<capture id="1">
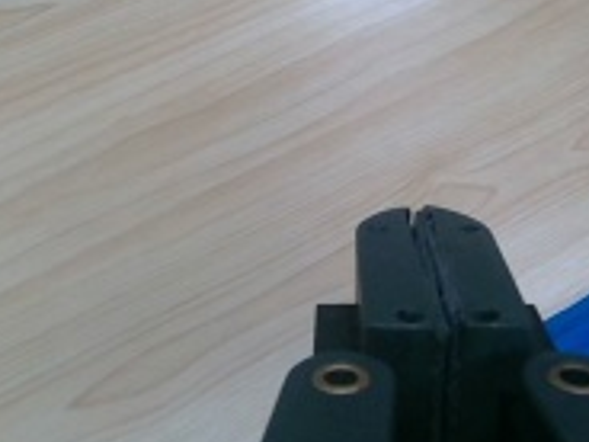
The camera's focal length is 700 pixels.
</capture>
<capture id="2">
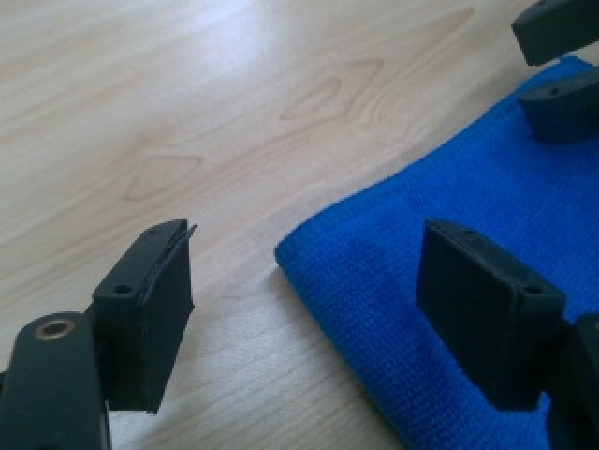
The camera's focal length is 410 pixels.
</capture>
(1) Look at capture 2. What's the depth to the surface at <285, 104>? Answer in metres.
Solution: About 0.170 m.
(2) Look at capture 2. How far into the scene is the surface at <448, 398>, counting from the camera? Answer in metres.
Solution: 0.094 m from the camera.
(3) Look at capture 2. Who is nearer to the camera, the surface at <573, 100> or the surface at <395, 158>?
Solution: Should be the surface at <573, 100>.
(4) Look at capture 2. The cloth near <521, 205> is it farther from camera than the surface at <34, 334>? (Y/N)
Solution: Y
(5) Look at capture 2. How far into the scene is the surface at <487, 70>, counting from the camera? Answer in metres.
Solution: Close to 0.199 m.
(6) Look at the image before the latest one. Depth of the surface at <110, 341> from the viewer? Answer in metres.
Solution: Roughly 0.222 m from the viewpoint.
